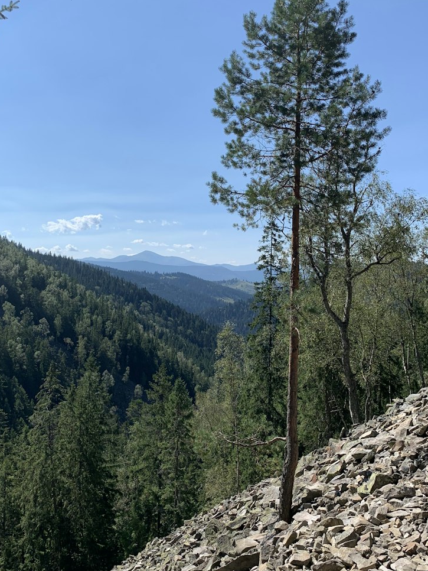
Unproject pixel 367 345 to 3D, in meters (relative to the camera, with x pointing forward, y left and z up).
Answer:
(26.21, -8.97, -3.48)

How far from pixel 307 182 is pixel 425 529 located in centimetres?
849

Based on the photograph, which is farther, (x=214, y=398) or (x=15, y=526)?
(x=214, y=398)

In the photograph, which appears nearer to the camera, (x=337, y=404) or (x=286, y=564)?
(x=286, y=564)

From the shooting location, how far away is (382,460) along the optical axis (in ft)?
39.0

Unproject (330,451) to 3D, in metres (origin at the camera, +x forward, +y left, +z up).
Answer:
(15.79, -4.09, -5.84)

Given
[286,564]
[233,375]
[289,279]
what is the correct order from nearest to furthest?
[286,564], [289,279], [233,375]

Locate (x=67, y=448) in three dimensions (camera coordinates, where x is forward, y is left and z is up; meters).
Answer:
(29.31, 10.05, -11.10)

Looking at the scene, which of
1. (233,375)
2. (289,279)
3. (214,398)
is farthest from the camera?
(214,398)

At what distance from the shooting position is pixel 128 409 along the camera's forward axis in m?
51.3

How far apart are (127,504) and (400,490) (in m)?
30.8

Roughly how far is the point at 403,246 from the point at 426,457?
8503 millimetres

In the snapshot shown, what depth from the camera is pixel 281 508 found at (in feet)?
38.7

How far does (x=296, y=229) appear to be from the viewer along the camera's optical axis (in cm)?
1200

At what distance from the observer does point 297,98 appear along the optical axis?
11.7 meters

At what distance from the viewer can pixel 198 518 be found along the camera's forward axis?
17679 millimetres

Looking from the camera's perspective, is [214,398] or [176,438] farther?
[214,398]

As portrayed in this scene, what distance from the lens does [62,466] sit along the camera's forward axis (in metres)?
29.0

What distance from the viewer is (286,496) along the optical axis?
11868mm

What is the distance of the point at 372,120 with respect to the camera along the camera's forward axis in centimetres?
1363

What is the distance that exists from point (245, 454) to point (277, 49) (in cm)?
2258

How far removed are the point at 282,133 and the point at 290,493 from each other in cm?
959

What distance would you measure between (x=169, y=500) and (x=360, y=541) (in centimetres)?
2656
